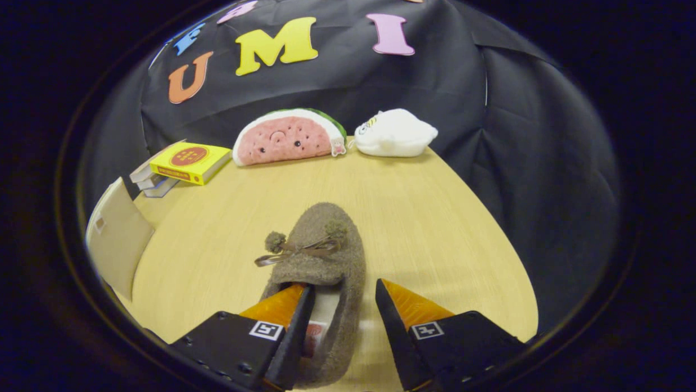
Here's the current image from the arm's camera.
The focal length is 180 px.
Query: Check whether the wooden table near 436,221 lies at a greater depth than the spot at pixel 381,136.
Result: no
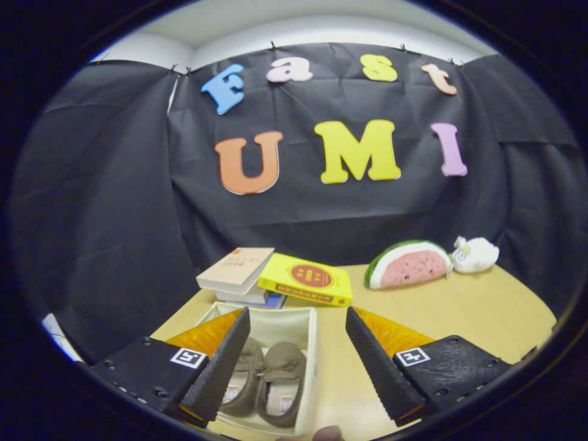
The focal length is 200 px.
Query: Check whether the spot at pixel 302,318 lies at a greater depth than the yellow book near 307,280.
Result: no
